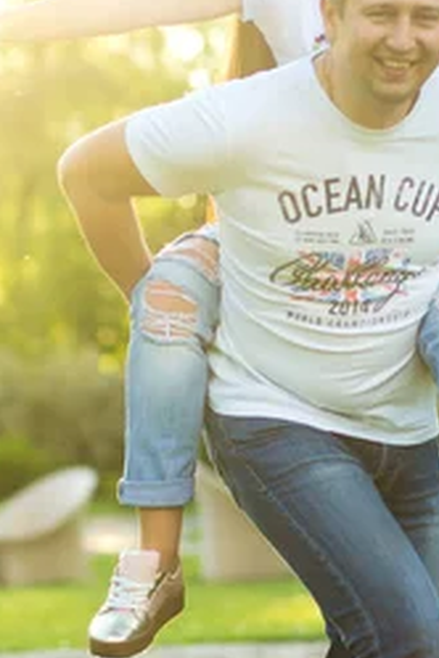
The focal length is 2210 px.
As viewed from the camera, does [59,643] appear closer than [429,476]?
No

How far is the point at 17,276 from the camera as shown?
40.5 meters

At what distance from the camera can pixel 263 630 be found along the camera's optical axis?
12.5 meters

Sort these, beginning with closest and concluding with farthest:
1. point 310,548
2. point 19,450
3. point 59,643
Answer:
point 310,548 → point 59,643 → point 19,450

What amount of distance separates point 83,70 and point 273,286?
28.3 metres

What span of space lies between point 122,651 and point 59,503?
14.2 m

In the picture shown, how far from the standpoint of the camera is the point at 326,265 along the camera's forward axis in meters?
3.95

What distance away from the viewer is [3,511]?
1864cm

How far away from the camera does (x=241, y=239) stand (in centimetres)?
405

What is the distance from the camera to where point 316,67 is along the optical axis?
4004 millimetres

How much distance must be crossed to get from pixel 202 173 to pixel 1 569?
47.8ft

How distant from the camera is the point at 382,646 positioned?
389 centimetres

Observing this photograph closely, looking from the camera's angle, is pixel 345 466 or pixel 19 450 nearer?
pixel 345 466

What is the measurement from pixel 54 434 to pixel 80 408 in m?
0.63

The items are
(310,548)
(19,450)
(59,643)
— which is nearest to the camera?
(310,548)

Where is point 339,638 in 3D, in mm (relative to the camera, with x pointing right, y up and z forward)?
(227, -583, 4172)

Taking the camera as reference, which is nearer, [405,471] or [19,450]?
[405,471]

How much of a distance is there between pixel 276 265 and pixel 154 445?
0.45 metres

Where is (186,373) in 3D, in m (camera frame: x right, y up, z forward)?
(-0.06, -0.08, 4.16)

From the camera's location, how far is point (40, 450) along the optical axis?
3225cm

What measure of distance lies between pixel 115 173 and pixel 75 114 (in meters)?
28.6

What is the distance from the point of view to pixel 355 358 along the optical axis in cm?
400

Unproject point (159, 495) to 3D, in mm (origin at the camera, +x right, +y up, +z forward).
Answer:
(-113, -318, 4237)
